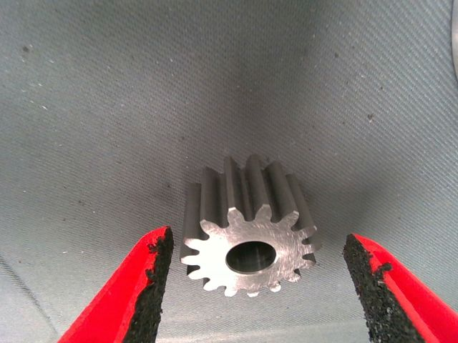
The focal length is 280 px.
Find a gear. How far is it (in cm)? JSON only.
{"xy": [250, 228], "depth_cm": 7.5}
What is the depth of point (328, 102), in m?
0.081
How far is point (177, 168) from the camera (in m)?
0.090
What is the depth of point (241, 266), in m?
0.087
